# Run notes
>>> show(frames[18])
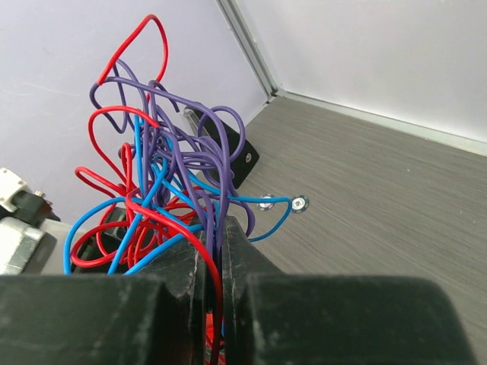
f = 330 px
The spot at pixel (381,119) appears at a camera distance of 67.6 cm.
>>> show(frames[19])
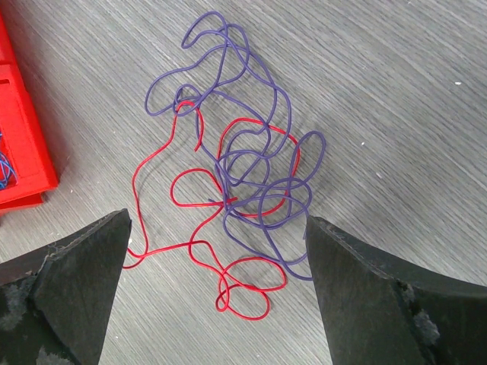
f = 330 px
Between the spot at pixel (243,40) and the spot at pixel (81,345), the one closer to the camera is the spot at pixel (81,345).
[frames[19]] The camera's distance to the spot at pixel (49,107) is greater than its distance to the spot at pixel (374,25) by 10.7 cm.
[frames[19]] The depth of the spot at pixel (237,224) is 24.6 cm.
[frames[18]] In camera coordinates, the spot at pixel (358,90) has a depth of 69.2 cm.
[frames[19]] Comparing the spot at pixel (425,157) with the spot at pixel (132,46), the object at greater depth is the spot at pixel (132,46).
